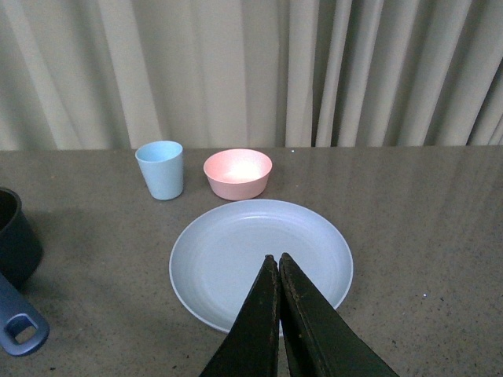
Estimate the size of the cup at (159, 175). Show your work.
Physical span ≈ 10.5 cm
Edges: (159, 140), (159, 199)
Apparent span = 199 − 140 = 59 px
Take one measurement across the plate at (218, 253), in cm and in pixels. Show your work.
Physical span ≈ 22.2 cm
Edges: (170, 281), (345, 241)
Apparent span = √((345 − 170)² + (281 − 241)²) = 180 px
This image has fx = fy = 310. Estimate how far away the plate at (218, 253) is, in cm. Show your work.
Distance from the camera = focal length × physical span / apparent span = 310 × 22.2 / 180 = 38.2 cm
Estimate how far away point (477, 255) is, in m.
0.423
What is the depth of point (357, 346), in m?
0.062
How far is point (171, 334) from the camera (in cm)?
33.2
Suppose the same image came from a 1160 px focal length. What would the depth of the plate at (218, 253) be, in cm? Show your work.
Distance from the camera = focal length × physical span / apparent span = 1160 × 22.2 / 180 = 143.1 cm
